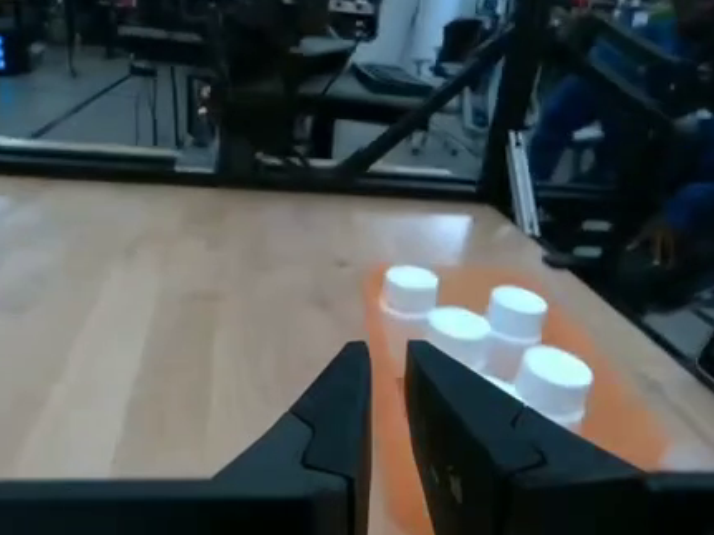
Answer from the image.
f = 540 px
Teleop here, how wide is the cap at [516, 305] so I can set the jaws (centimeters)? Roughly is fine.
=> 3
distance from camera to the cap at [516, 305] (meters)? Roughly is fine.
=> 0.34
